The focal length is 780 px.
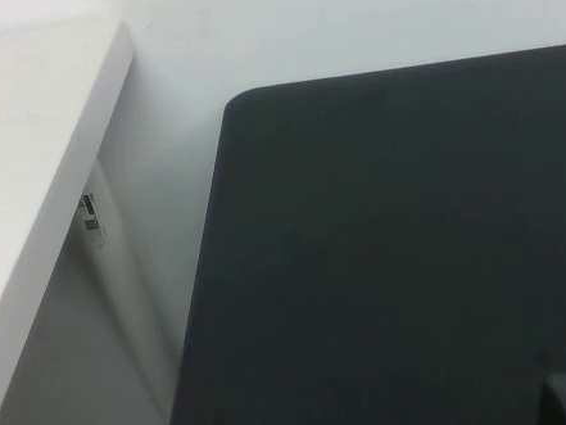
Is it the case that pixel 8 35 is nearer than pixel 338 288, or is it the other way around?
pixel 338 288

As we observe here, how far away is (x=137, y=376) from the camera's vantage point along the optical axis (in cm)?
87.8

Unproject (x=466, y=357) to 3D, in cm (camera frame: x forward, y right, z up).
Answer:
(40.4, 9.6, -7.6)

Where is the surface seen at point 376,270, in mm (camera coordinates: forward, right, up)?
(466, 56, -35)

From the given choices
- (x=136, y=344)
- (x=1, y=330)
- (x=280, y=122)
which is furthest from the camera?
(x=136, y=344)

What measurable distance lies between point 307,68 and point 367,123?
0.095 metres

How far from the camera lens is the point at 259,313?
453 mm

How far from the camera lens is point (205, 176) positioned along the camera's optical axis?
2.398 feet

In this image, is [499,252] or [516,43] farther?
[516,43]

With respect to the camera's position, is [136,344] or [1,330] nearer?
[1,330]

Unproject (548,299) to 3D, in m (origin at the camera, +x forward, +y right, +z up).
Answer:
(0.427, 0.146, -0.048)

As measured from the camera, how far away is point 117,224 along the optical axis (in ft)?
2.354

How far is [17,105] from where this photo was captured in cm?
57.0

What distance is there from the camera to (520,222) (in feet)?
1.573

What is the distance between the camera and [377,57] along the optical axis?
65.3 cm

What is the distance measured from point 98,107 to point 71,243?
0.736ft

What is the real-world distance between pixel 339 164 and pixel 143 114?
0.717ft

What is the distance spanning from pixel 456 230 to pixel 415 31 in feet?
0.725

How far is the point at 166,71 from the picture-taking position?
2.188ft

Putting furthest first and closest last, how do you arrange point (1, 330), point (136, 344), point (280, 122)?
point (136, 344) > point (280, 122) > point (1, 330)

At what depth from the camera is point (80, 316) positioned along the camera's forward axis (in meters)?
0.821

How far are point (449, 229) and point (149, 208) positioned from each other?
14.08 inches

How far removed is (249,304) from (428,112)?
0.229 m
